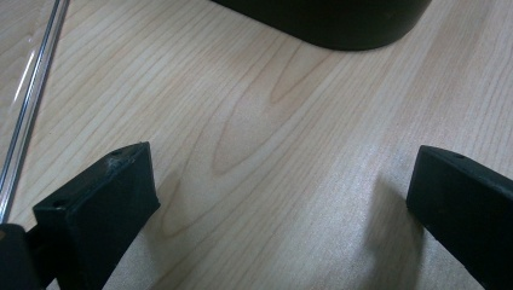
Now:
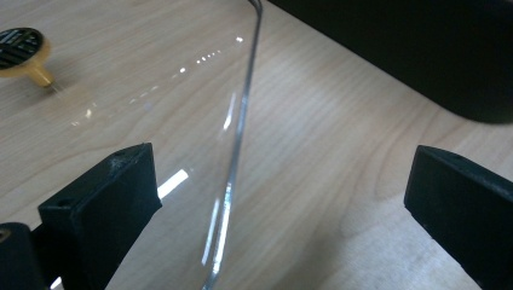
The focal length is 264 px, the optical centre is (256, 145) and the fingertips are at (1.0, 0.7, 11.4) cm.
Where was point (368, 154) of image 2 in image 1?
[206, 116]
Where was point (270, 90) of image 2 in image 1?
[80, 59]
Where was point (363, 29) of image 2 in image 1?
out of view
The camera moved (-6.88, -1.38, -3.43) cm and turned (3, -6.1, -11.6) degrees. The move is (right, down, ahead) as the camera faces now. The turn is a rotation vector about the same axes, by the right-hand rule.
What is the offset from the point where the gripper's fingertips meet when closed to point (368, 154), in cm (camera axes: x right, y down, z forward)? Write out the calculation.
Match in image 1: (206, 116)
Lens distortion: small
With the camera's turn undone = (206, 116) rotated by (-3, 6.1, 11.6) degrees = (240, 124)
Disparity in x = 240 − 368 = -128 px
Pixels from centre = 240 − 256 = -16 px
Depth = (focal length × move right − pixels from centre × move ahead) / disparity = (264 × (-6.88) − (-16) × (-3.43)) / (-128) = (-1816.32 − 54.88) / (-128) = -1871.2 / (-128) = 14.6 cm
Right of the camera = (x − centre x) × depth / focal length = (368 − 256) × 14.6 / 264 = 6.2 cm
Down from the camera = (y − centre y) × depth / focal length = (154 − 145) × 14.6 / 264 = 0.5 cm
From the fingertips = (right, down, depth) − fingertips = (6.2, 0.5, 14.6) − (1.0, 0.7, 11.4) = (5.2, -0.2, 3.2) cm
Between the fingers? no
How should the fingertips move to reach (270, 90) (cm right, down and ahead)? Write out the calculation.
Match in image 1: (80, 59)
Lens distortion: small
With the camera's turn undone = (80, 59) rotated by (-3, 6.1, 11.6) degrees = (138, 50)
Disparity in x = 138 − 270 = -132 px
Pixels from centre = 138 − 256 = -118 px
Depth = (focal length × move right − pixels from centre × move ahead) / disparity = (264 × (-6.88) − (-118) × (-3.43)) / (-132) = (-1816.32 − 404.74) / (-132) = -2221.06 / (-132) = 16.8 cm
Right of the camera = (x − centre x) × depth / focal length = (270 − 256) × 16.8 / 264 = 0.9 cm
Down from the camera = (y − centre y) × depth / focal length = (90 − 145) × 16.8 / 264 = -3.5 cm
From the fingertips = (right, down, depth) − fingertips = (0.9, -3.5, 16.8) − (1.0, 0.7, 11.4) = (-0.1, -4.2, 5.4) cm
Between the fingers? no
